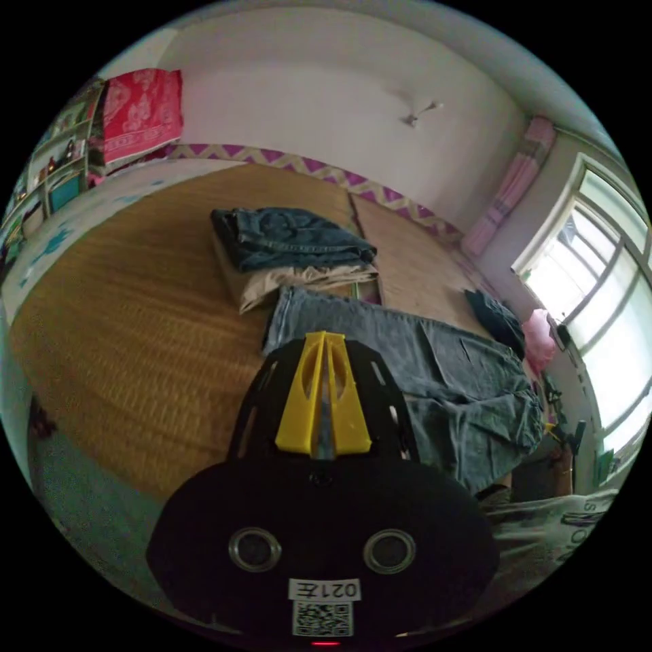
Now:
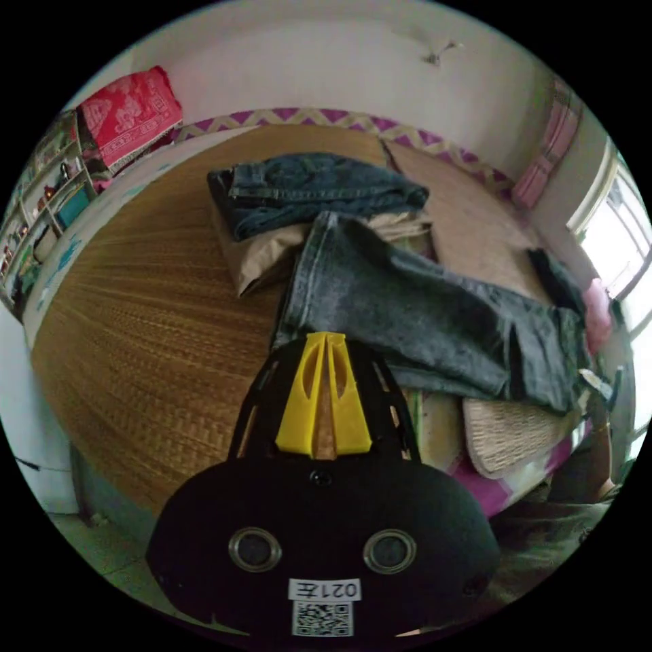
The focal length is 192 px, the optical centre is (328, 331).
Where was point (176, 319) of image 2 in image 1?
[183, 323]
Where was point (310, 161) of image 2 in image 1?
[293, 218]
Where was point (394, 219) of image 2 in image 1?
[349, 269]
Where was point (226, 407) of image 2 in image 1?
[225, 388]
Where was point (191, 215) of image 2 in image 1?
[191, 241]
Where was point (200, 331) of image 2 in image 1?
[205, 333]
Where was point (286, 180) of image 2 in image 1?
[276, 233]
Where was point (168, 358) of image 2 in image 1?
[176, 351]
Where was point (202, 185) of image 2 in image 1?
[200, 215]
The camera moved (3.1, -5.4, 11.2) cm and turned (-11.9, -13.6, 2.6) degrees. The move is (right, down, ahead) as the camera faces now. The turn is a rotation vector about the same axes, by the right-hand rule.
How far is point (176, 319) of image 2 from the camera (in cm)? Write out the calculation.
Same point in image 1: (183, 323)
Lens distortion: too large to triangulate
Estimated depth ~ 23.1 cm
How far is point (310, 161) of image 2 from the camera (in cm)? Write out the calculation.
Same point in image 1: (293, 218)
Lens distortion: too large to triangulate
Estimated depth ~ 34.3 cm
